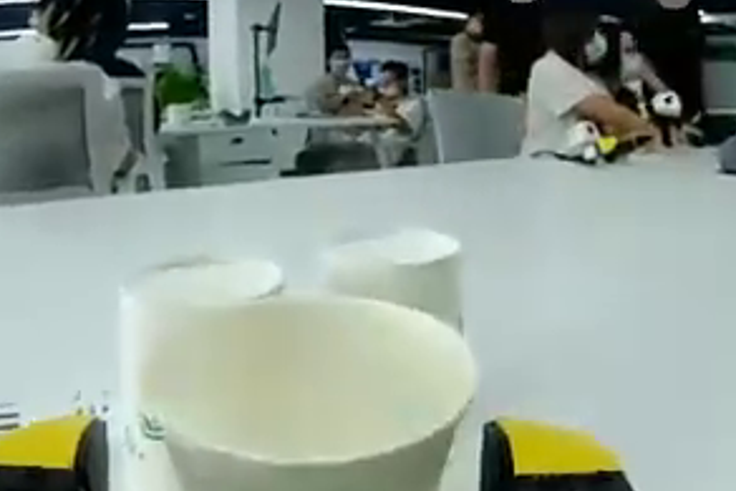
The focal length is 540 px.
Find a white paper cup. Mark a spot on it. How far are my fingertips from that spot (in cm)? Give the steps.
Where the fingertips would meet: pixel (293, 392), depth ≈ 12.4 cm
White paper cup: pixel (409, 265), depth ≈ 17.0 cm
Ahead = object depth - fingertip depth = 17.0 - 12.4 = 4.6 cm
Right of the fingertips ≈ 3.7 cm
Down from the fingertips ≈ -2.5 cm
Straight-line distance = sqrt(ahead^2 + right^2 + down^2) = sqrt(4.6^2 + 3.7^2 + (-2.5)^2) = 6.4 cm
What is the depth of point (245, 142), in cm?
270.9
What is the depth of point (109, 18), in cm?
111.4
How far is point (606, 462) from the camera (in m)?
0.082
